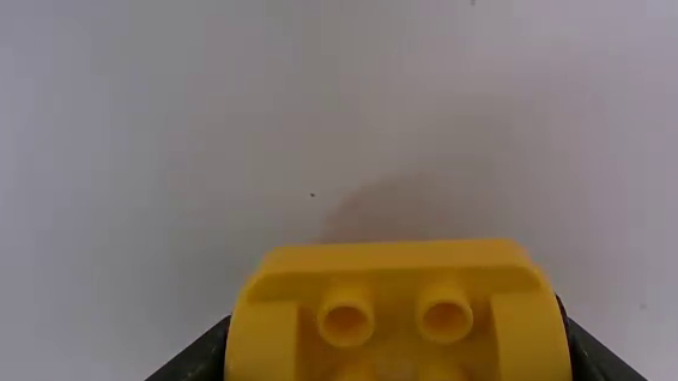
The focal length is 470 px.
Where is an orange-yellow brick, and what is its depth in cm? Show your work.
Location: (406, 349)
Endpoints: (226, 348), (567, 348)
Size in pixels = 567 - 226 = 341 px
True size ≈ 5.3 cm
Depth = focal length · true size / size in pixels = 470 · 5.3 / 341 = 7.3 cm
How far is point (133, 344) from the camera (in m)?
0.109
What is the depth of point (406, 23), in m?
0.090
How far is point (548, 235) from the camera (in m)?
0.113
